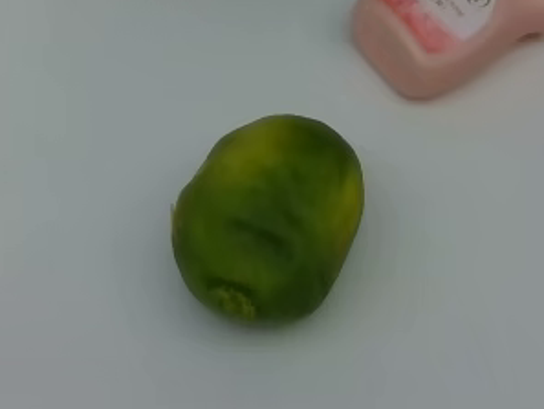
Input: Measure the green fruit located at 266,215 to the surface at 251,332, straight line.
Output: The surface at 251,332 lies at a distance from the green fruit located at 266,215 of about 5.1 cm.
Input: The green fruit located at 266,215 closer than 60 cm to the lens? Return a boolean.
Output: True
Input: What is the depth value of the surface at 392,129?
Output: The estimated depth of the surface at 392,129 from the camera is 44.3 cm.
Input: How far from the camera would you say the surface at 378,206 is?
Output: The camera's distance to the surface at 378,206 comes out to 42.2 cm.
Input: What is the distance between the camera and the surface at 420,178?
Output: In this image, the depth of the surface at 420,178 is roughly 43.1 cm.
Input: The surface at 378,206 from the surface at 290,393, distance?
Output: Going straight from the surface at 378,206 to the surface at 290,393 covers 8.4 cm.
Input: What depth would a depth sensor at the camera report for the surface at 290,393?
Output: The z-distance from the camera to the surface at 290,393 is 37.7 cm.
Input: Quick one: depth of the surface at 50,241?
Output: The camera's distance to the surface at 50,241 comes out to 40.2 cm.
